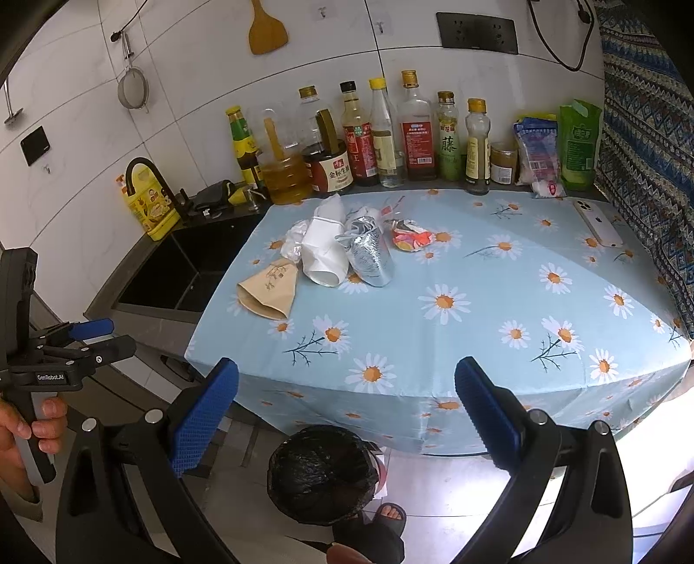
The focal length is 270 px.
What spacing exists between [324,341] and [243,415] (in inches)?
42.34

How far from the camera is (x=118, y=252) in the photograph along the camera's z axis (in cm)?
60.4

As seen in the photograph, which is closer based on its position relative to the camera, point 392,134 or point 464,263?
point 464,263

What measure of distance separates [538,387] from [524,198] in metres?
0.41

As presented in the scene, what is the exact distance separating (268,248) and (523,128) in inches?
23.69

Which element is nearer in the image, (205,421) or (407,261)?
(205,421)

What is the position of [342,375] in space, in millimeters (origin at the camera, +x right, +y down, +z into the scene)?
(-1, 101, 294)

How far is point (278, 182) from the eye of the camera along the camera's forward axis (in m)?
0.58

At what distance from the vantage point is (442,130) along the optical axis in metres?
0.46

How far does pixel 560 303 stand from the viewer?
0.28m

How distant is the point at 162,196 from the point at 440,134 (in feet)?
2.72

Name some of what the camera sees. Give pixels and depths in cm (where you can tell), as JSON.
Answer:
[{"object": "silver bag", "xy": [369, 254], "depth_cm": 34.0}, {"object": "white phone", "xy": [597, 224]}]

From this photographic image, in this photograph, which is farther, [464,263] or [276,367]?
[464,263]

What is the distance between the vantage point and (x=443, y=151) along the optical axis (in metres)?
0.49

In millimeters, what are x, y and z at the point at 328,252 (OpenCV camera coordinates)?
(-21, -49, 370)

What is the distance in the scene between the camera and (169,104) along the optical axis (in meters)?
0.52

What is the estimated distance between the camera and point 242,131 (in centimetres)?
53.5

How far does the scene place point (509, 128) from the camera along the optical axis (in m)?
0.44
